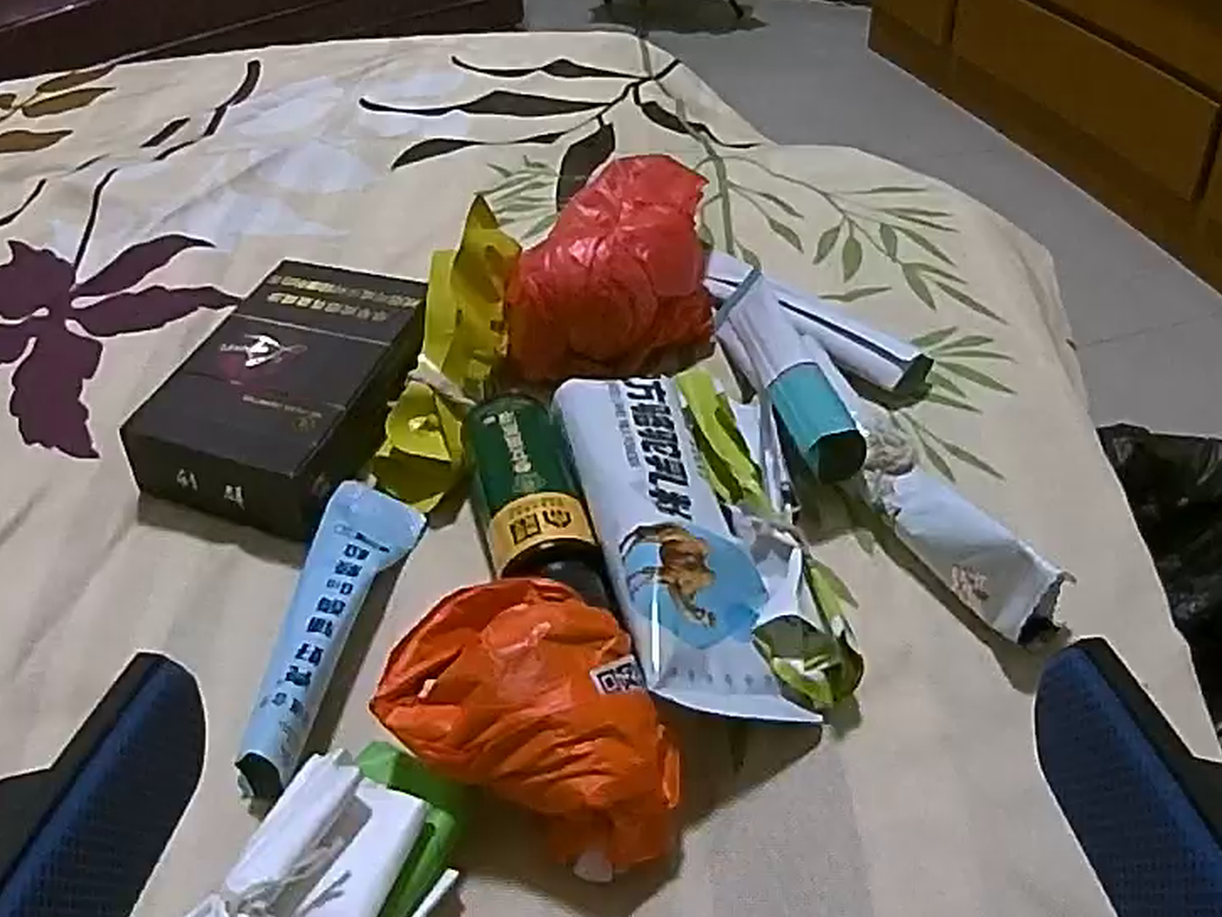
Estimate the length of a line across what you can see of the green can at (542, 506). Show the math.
Real span ≈ 2.5 cm
Opposite edges: (479, 525), (583, 494)
Span in pixels = √((583 - 479)² + (525 - 494)²) = 109 px
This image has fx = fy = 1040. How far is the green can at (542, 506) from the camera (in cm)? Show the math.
Depth = focal length × real span / span in pixels = 1040 × 2.5 / 109 = 23.9 cm
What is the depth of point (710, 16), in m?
2.407
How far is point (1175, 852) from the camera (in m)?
0.075
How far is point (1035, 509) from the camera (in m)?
0.250
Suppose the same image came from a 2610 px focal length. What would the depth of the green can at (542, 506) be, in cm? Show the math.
Depth = focal length × real span / span in pixels = 2610 × 2.5 / 109 = 59.9 cm
